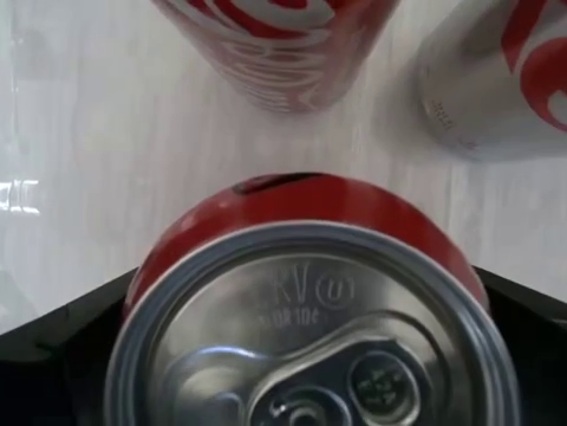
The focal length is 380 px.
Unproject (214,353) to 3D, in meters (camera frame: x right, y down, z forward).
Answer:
(-0.012, 0.024, 0.064)

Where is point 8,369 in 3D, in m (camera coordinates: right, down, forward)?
(-0.036, 0.020, 0.048)

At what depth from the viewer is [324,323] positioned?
0.06 metres

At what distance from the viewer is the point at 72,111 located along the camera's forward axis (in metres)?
0.17

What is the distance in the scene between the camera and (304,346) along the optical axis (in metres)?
0.06

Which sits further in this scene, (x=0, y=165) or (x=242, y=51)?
(x=0, y=165)

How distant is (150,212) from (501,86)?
14.1cm

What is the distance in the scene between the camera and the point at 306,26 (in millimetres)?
64

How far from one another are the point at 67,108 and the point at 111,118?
0.02 meters

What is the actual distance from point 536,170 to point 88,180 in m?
0.20

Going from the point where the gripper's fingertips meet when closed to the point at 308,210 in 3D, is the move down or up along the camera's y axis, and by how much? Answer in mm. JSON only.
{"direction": "up", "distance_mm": 19}

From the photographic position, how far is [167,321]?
6.5cm

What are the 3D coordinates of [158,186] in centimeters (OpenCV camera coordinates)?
(-5.6, -1.2, 17.1)

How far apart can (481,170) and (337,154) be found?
0.200ft

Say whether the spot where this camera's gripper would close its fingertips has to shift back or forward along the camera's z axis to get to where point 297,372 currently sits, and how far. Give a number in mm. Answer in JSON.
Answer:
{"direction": "back", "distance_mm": 46}

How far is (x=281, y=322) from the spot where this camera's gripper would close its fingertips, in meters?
0.05

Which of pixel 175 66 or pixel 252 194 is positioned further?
pixel 175 66

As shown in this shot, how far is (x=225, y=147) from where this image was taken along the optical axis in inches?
6.61

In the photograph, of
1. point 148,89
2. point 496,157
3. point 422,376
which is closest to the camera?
point 422,376

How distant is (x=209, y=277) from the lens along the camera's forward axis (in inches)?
2.52

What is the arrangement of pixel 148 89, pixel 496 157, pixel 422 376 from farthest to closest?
1. pixel 148 89
2. pixel 496 157
3. pixel 422 376

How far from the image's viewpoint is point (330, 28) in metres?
0.07

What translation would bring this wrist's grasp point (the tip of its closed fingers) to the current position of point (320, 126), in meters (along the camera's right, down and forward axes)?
(0.008, -0.056, 0.055)

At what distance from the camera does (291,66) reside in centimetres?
8.6

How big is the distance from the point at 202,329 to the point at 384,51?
0.466ft
